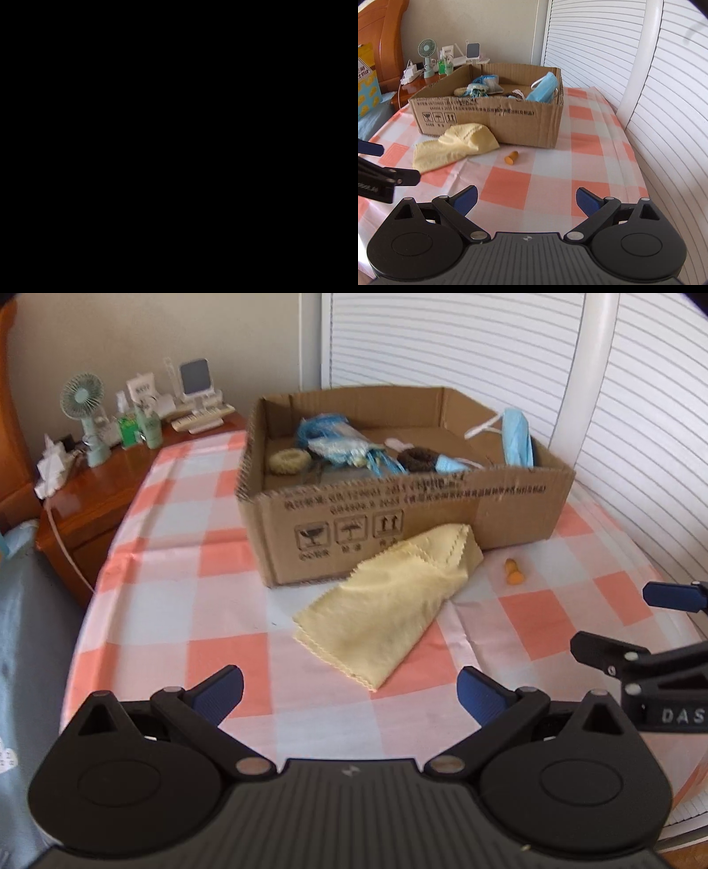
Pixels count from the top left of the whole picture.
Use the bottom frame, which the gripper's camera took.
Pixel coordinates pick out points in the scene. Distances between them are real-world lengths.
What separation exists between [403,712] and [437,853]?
0.14 meters

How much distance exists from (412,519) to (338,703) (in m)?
0.12

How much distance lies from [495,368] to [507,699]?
1.956 feet

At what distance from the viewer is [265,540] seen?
0.638ft

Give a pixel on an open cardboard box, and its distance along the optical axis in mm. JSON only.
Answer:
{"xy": [398, 515], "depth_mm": 204}

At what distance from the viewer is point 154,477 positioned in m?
0.34

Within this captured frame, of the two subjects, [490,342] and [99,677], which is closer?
[99,677]

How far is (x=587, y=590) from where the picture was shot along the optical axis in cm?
23.5

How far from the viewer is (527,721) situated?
0.240 ft

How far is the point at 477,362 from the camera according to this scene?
18.59 inches

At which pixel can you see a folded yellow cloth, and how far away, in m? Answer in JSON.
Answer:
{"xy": [380, 603], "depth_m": 0.217}

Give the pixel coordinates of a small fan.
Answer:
[84,404]

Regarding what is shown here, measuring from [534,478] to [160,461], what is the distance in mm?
443

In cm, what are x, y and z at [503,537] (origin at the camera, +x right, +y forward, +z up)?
(12.3, 24.6, 4.2)

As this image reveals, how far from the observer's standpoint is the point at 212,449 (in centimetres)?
38.3

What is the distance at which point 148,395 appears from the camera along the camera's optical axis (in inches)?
17.92

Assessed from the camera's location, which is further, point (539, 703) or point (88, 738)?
point (539, 703)

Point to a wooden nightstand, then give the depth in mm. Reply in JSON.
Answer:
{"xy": [98, 484], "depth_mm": 455}

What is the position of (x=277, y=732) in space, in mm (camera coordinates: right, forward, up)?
(-41, 165, -77)

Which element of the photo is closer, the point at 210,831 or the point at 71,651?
the point at 210,831

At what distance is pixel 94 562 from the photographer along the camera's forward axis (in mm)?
462
